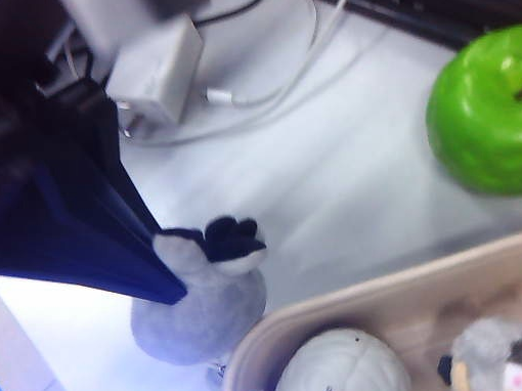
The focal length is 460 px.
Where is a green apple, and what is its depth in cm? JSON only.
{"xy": [513, 118], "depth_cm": 20.4}
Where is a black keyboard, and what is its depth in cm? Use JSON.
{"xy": [447, 10], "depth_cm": 27.7}
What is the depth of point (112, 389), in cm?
27.7
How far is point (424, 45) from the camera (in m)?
0.299
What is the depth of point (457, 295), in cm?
23.0
